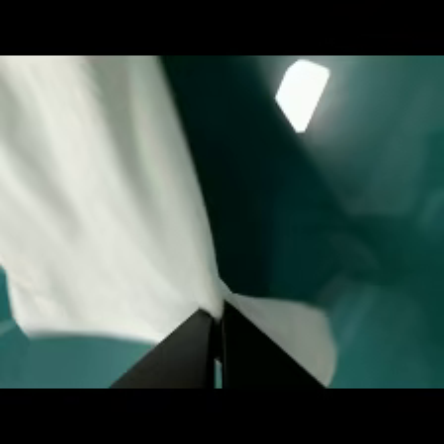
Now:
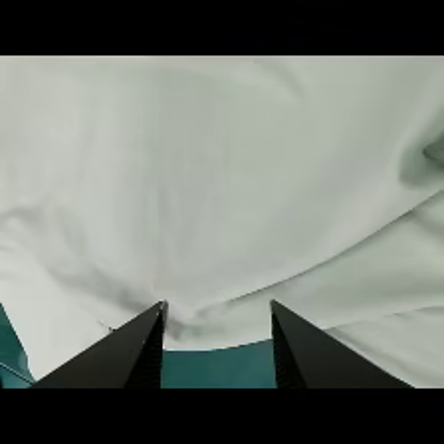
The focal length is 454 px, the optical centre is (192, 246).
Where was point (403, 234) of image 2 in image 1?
out of view
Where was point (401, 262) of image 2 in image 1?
out of view
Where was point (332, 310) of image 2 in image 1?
out of view
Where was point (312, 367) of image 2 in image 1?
on the gripper
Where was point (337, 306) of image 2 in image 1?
out of view
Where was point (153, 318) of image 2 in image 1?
on the gripper
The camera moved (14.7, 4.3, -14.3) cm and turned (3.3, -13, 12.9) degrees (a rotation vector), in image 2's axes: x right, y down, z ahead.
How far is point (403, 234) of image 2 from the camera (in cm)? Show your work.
Match in image 1: out of view, so can't triangulate
Estimated depth ≈ 29.1 cm
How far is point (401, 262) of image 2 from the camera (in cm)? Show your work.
Match in image 1: out of view, so can't triangulate
Estimated depth ≈ 29.6 cm
